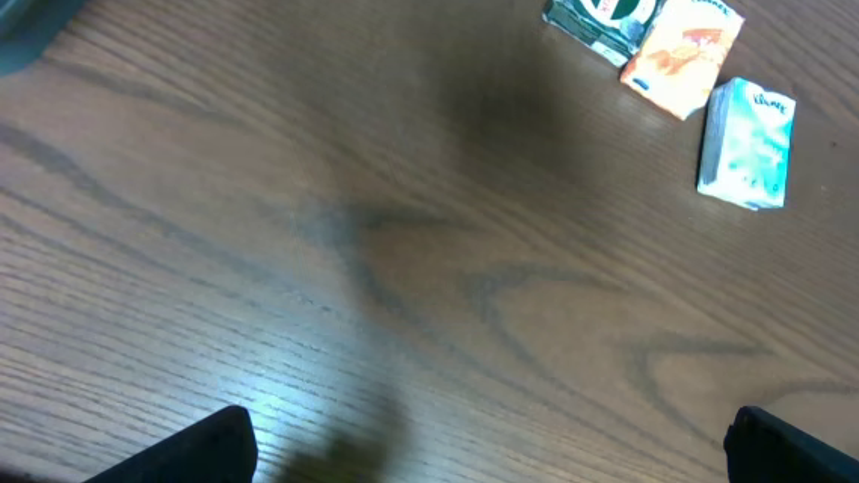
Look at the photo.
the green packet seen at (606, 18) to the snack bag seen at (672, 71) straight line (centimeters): 5.1
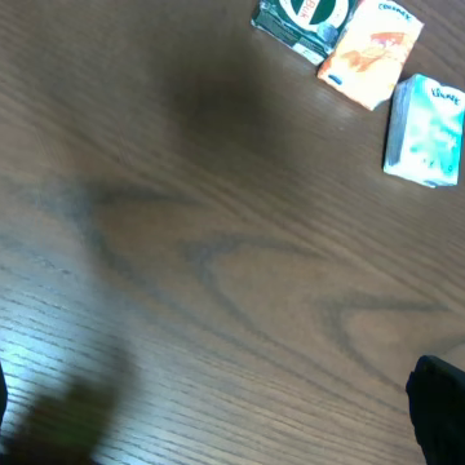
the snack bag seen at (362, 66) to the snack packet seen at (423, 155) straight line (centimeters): 7.9
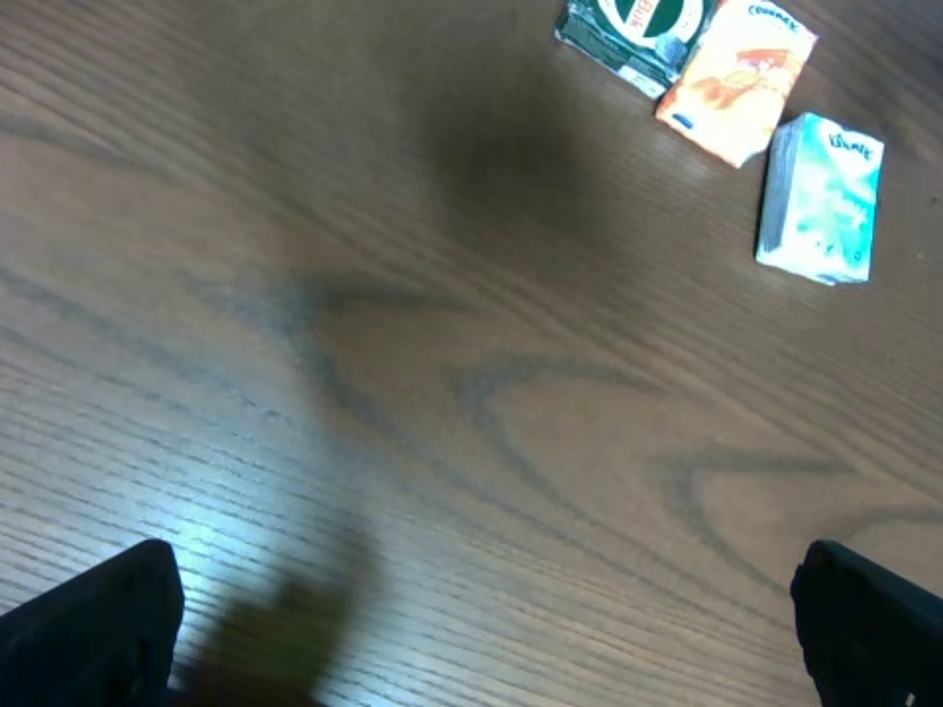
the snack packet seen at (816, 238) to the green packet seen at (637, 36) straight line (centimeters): 12.8
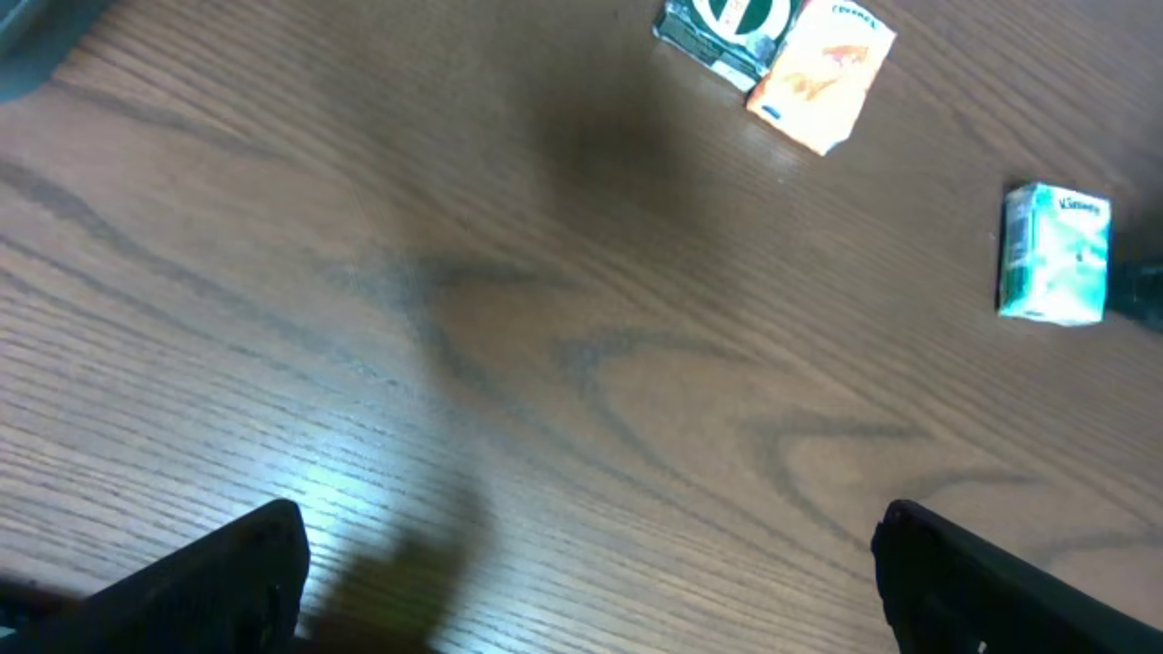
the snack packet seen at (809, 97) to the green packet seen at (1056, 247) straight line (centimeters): 17.6
